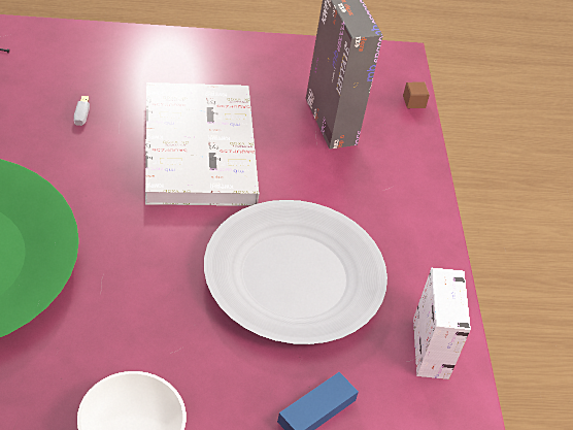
What's the camera depth reading for the block near x=415, y=95?
1: 64 centimeters
2: 235 centimeters
3: 123 centimeters
4: 449 centimeters
Answer: 3: 123 centimeters
Roughly how far is the spot at x=48, y=9 from the block near x=415, y=95 in the actual scene?
1: 160 centimeters
2: 103 centimeters
3: 67 centimeters
Answer: 1: 160 centimeters
distance from camera to the spot at x=234, y=260?
1: 35 centimeters
2: 20 centimeters
3: 103 centimeters
4: 60 centimeters
Answer: 3: 103 centimeters
Give the depth of the spot at x=8, y=288 relative to the camera.
1: 198 centimeters
2: 98 centimeters
3: 281 centimeters
4: 139 centimeters
Answer: 2: 98 centimeters
In this picture, how far from the camera is the spot at x=268, y=303?
1: 46 centimeters
2: 101 centimeters
Answer: 2: 101 centimeters
Checking: how far is the spot at x=377, y=14 from the spot at x=446, y=381?
1: 86 centimeters
2: 40 centimeters
3: 188 centimeters
Answer: 3: 188 centimeters
If I drew a straight line from the spot at x=8, y=288 to the spot at x=234, y=260, how long would it be?
1: 23 centimeters
2: 34 centimeters
Answer: 1: 23 centimeters
